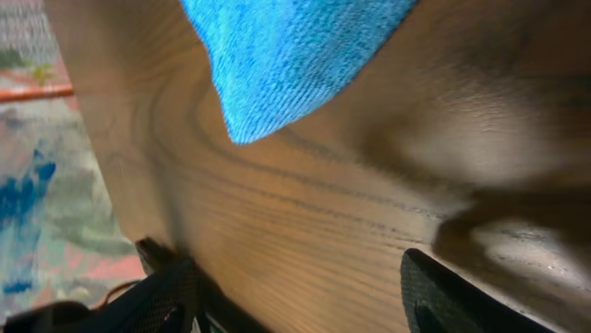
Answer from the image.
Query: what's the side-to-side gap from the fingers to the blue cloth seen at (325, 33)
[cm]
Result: 1.0 centimetres right or so.
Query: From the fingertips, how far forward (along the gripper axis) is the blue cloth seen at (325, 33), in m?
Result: Close to 0.030 metres.
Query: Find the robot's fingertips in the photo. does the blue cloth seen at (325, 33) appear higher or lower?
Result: In the photo, the blue cloth seen at (325, 33) appears higher than the robot's fingertips.
